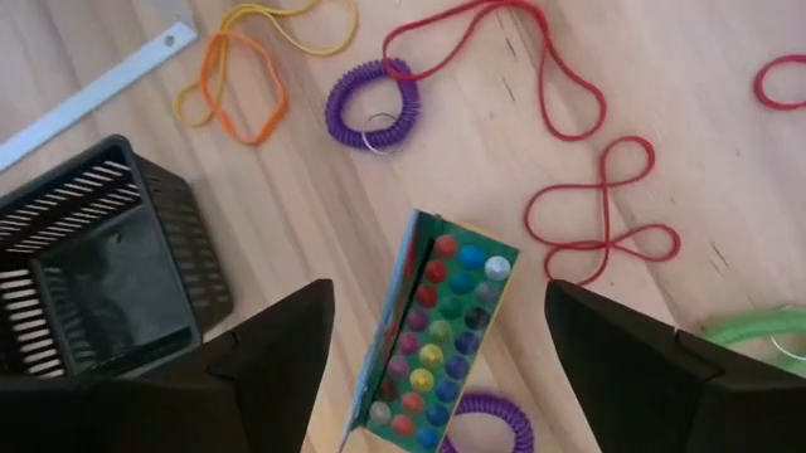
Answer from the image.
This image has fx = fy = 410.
relative to the black basket at (110, 269), is the purple coil at (384, 137) left or right in the picture?
Answer:
right
Tell me if the purple coil at (384, 137) is up or down from the black basket at (110, 269) in this photo.
Answer:
up
After the gripper moves 9 inches in its pointing direction, are the fingertips beyond the point level with the purple coil at (384, 137)? (Y/N)
Answer:
Y
